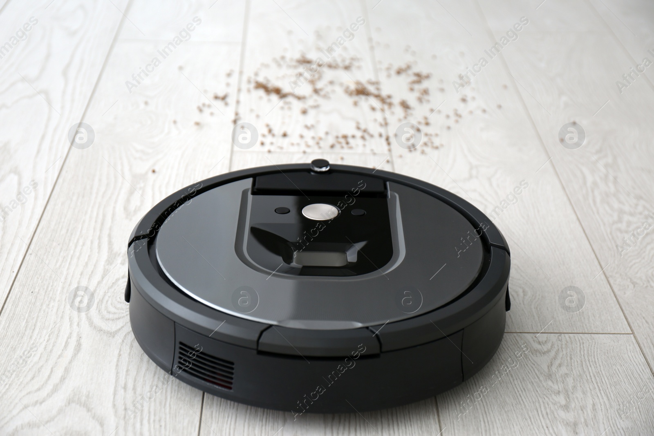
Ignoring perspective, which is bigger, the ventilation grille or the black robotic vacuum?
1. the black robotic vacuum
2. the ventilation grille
1.
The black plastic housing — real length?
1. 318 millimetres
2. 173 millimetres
1.
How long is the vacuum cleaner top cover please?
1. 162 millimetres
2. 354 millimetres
2.
